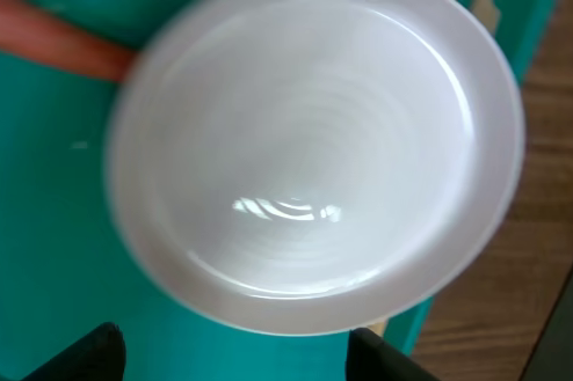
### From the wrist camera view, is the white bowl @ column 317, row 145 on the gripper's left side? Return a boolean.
False

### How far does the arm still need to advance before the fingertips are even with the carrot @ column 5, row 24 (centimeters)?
9.3 cm.

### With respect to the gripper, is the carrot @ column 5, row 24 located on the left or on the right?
Left.

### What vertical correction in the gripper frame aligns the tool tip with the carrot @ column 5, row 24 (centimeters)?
Up by 7.3 cm.

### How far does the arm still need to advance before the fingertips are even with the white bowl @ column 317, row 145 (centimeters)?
11.4 cm.

